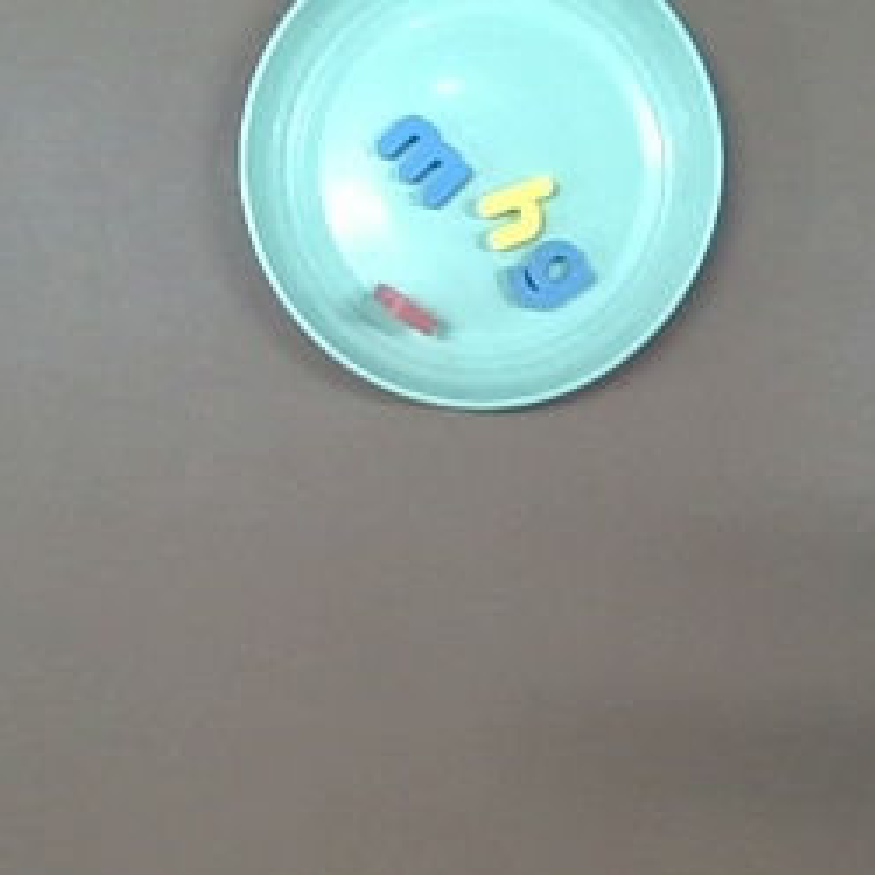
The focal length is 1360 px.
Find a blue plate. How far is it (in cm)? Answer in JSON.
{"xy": [477, 57], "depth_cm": 57.4}
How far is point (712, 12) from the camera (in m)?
0.58
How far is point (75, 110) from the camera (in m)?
0.58
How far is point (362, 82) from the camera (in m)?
0.57
